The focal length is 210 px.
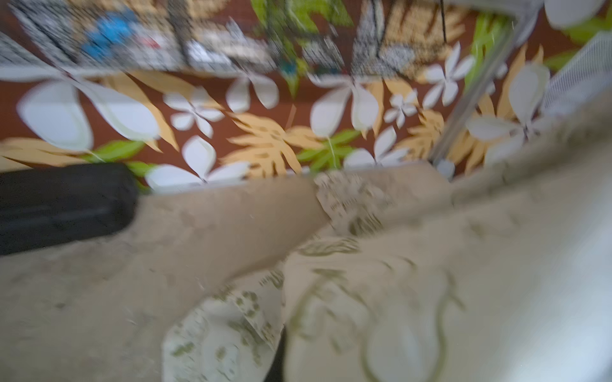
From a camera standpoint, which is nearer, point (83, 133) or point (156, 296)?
point (156, 296)

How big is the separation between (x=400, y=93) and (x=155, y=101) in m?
0.542

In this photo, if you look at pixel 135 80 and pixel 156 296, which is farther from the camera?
pixel 135 80

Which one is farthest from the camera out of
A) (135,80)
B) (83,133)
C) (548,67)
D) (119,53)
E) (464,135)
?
(464,135)

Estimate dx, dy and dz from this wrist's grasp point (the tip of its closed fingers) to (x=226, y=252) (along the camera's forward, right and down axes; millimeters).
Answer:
(300, -145, 60)

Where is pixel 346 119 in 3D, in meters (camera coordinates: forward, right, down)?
(0.543, 0.106, -0.164)

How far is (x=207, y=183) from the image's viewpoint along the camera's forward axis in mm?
538

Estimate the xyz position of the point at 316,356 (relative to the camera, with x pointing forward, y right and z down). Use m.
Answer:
(0.064, 0.004, 0.047)

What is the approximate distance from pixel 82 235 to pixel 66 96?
8.48 inches

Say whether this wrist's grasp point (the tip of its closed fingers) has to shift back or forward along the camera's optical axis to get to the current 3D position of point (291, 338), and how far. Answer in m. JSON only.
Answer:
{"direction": "back", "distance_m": 0.025}

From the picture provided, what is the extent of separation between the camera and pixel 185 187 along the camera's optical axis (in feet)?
1.694

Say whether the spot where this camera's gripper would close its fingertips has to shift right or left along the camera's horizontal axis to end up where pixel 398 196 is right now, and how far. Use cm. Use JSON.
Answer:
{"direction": "right", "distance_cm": 24.9}

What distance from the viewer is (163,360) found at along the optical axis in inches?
10.73

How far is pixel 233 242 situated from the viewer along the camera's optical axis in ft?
1.349

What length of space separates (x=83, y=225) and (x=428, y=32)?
735 mm

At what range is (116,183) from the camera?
0.389 meters

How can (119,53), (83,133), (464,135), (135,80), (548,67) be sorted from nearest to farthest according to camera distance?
(119,53) → (135,80) → (83,133) → (548,67) → (464,135)

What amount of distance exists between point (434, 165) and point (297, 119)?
52.6 cm

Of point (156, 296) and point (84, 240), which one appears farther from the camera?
point (84, 240)

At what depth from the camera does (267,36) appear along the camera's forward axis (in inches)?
14.75

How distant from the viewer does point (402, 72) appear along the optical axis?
0.502 m

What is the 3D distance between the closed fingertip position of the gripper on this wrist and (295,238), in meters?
0.342

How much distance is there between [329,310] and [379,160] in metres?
0.655

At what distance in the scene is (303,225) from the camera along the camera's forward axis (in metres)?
0.461

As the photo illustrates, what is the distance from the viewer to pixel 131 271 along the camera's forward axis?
0.352 m

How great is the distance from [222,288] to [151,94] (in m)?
0.343

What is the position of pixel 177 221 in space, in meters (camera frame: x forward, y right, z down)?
(0.427, -0.253, 0.062)
